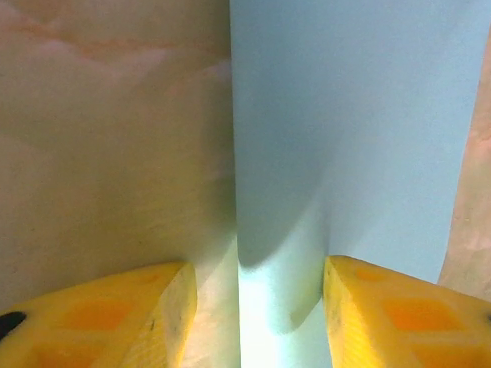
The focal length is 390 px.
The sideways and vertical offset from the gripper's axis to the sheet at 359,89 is 2.6cm to the right and 3.3cm up.
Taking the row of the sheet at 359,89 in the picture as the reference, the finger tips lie below it.
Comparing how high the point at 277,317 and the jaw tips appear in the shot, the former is lower.
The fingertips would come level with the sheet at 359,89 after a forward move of 2.2cm.
